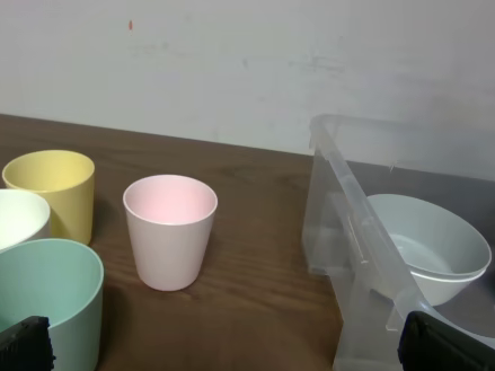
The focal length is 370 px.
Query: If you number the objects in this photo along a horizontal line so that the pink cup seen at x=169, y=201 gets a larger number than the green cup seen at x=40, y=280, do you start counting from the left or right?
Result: left
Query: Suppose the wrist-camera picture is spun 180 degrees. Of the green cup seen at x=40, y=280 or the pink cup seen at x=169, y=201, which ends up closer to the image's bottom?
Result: the pink cup
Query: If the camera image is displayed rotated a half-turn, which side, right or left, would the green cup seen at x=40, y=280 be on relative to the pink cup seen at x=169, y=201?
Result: right
